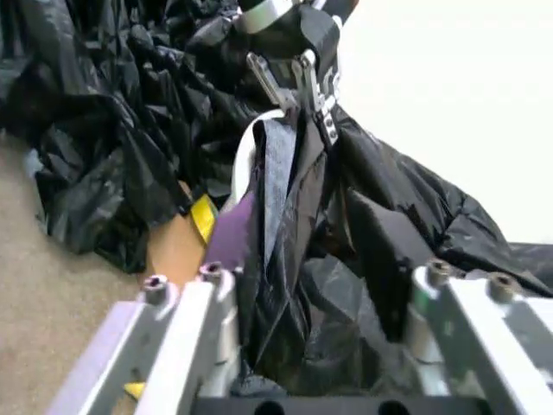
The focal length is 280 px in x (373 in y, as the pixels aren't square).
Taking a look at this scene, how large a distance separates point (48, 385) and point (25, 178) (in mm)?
298

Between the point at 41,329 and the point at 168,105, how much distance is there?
44.3cm

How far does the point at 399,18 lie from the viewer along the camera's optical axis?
22.63 inches

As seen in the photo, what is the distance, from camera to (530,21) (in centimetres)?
41.0

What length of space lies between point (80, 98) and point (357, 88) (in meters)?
0.537

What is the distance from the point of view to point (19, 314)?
0.395 meters

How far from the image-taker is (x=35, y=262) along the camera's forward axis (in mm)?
448

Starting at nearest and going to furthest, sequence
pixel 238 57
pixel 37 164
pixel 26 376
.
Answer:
pixel 26 376
pixel 37 164
pixel 238 57

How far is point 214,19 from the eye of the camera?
668 millimetres

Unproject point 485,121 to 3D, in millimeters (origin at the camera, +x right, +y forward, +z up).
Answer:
(318, 414, 98)

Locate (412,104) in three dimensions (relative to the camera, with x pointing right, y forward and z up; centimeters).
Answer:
(25.3, 50.2, 14.2)

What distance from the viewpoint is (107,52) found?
69.2 cm

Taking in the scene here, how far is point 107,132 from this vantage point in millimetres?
525

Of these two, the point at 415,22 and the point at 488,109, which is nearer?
the point at 488,109

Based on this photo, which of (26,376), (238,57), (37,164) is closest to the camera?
(26,376)

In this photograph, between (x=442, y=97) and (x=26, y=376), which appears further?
(x=442, y=97)

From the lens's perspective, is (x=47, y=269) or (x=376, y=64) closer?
(x=47, y=269)

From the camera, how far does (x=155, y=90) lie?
0.702 metres

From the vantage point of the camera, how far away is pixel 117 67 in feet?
2.321

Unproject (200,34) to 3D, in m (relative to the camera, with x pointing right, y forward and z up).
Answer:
(-0.173, 0.669, 0.314)

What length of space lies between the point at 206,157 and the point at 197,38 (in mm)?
219

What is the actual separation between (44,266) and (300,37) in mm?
494

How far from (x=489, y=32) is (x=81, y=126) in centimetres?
70.2
